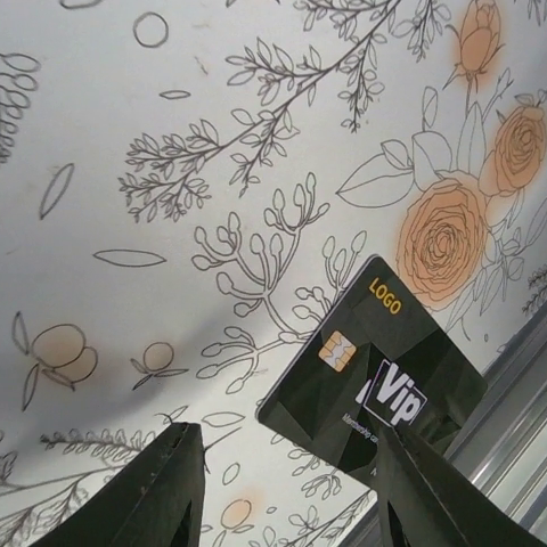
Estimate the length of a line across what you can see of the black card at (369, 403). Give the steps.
Actual size ≈ 5.3 cm
Edge pixels: (327, 461), (432, 319)
Size in the image = √((432 − 327)² + (461 − 319)²) = 177 px
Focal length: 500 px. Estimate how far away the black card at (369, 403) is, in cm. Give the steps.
Depth = focal length × actual size ÷ size in the image = 500 × 5.3 ÷ 177 = 15.0 cm
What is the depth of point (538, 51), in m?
0.146
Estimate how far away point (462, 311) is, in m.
0.161
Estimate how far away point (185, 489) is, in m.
0.082
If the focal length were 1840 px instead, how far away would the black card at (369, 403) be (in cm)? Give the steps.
Depth = focal length × actual size ÷ size in the image = 1840 × 5.3 ÷ 177 = 55.1 cm
